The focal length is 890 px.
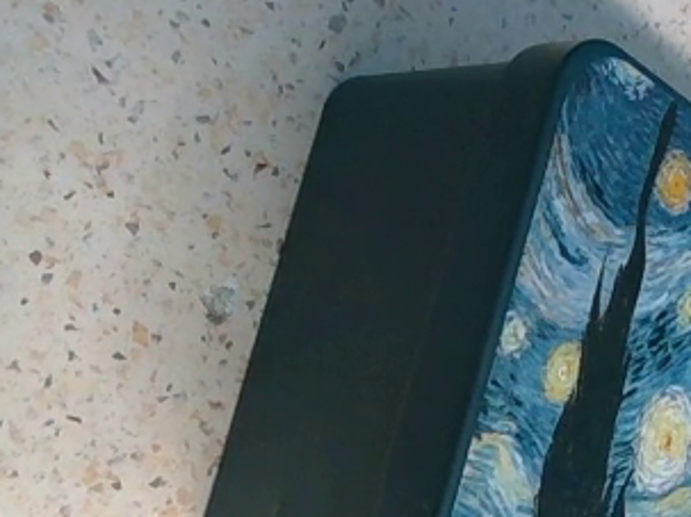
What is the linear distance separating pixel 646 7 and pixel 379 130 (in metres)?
0.138

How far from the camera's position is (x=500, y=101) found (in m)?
0.160

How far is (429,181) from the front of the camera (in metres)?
0.171

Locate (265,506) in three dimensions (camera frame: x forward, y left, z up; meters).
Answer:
(0.185, 0.016, -0.051)

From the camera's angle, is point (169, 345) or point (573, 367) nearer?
point (573, 367)

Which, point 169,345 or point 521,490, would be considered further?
point 169,345

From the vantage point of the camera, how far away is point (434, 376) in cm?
15.3

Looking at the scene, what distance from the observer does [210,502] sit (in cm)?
20.3

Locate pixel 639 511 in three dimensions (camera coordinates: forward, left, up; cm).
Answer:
(17.7, -6.1, -5.3)

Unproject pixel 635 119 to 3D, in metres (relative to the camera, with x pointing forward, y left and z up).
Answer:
(0.164, -0.055, 0.026)

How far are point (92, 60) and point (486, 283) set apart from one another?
90mm

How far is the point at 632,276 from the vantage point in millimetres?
168

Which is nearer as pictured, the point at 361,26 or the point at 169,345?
the point at 169,345

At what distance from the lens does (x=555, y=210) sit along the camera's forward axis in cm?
15.3

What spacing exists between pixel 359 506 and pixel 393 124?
3.08 inches

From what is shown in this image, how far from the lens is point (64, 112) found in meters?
0.179

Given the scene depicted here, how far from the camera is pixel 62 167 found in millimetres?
180

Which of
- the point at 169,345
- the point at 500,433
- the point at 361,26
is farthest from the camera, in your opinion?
the point at 361,26

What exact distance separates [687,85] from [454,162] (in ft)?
0.553

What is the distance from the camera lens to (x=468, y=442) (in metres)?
0.146

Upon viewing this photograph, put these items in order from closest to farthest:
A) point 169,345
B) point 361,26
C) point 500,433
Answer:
1. point 500,433
2. point 169,345
3. point 361,26

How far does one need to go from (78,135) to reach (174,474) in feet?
0.245
